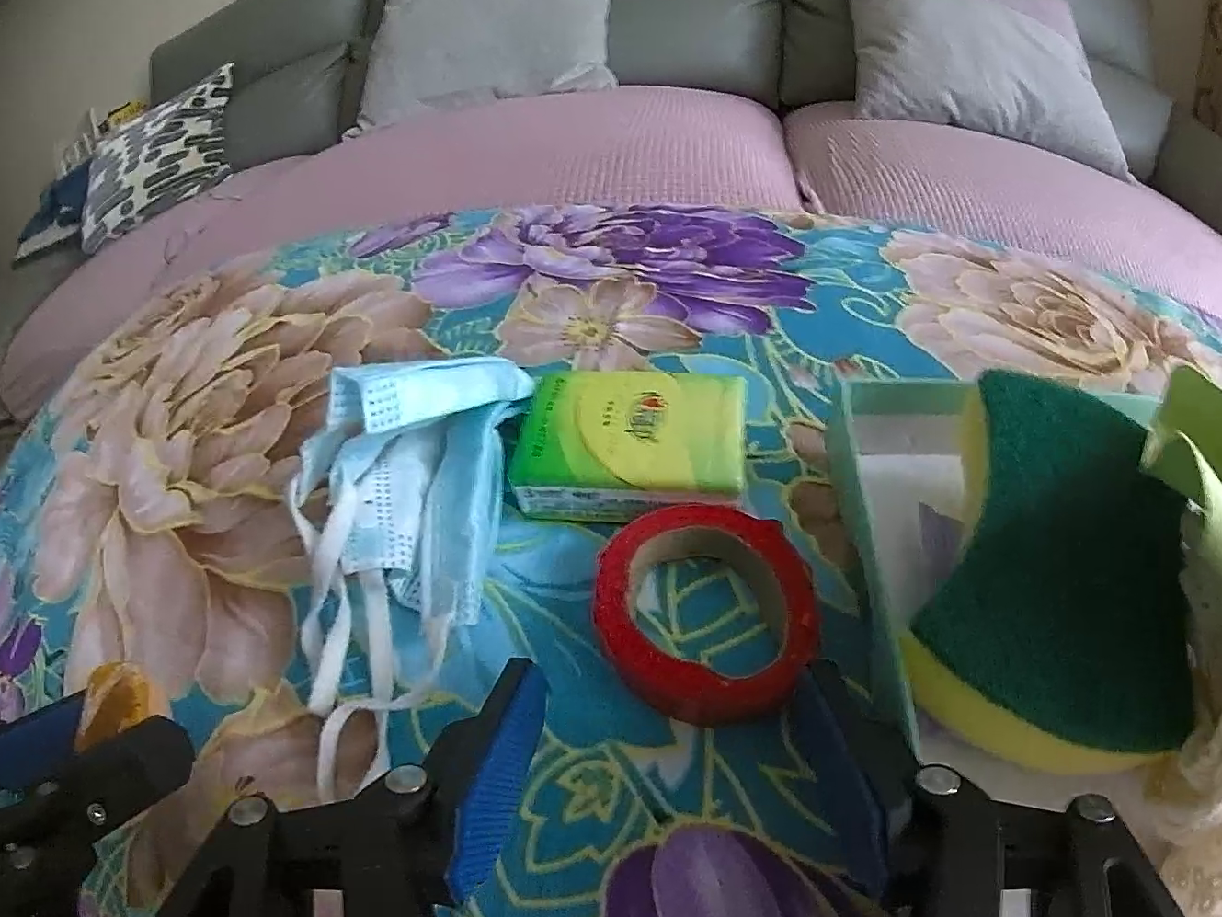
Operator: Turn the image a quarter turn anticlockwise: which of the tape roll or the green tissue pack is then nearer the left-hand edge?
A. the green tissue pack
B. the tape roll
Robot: A.
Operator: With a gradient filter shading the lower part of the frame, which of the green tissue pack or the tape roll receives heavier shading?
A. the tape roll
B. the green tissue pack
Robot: A.
